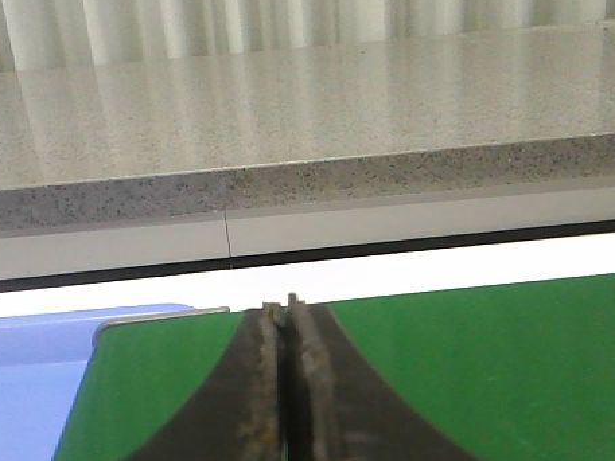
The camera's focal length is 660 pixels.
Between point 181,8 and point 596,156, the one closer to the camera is point 596,156.
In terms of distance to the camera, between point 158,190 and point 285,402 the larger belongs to point 158,190.
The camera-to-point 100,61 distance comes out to 101.7 centimetres.
